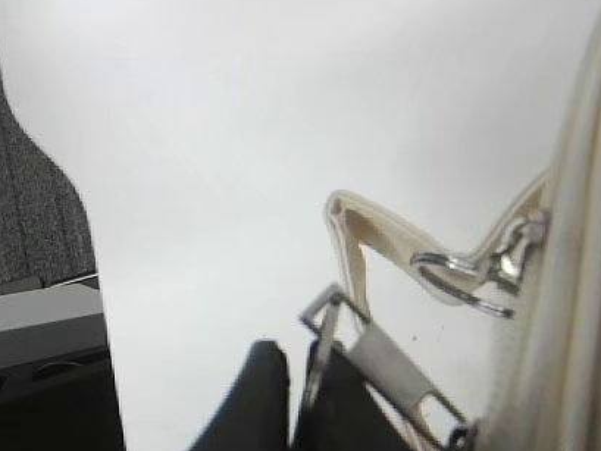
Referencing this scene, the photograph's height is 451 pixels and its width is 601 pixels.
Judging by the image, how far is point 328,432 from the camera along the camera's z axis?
0.284 ft

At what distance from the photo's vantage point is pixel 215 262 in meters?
0.251

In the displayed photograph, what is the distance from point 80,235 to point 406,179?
945mm

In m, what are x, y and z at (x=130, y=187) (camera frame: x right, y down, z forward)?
(-0.063, -0.014, 0.266)

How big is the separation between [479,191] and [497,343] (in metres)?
0.048

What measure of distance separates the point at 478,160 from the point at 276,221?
70 millimetres

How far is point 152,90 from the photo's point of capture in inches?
10.69

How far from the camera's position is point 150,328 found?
0.252 meters

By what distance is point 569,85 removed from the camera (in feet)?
0.758

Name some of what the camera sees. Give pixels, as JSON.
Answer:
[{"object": "zipper", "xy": [398, 375]}]

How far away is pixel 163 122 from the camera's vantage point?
267mm

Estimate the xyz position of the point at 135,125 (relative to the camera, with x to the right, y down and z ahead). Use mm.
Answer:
(-61, -37, 270)

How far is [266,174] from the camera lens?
253 mm

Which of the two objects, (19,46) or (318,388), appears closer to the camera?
(318,388)

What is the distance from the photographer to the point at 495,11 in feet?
0.796

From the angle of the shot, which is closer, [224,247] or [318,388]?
[318,388]

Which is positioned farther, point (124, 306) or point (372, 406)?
point (124, 306)
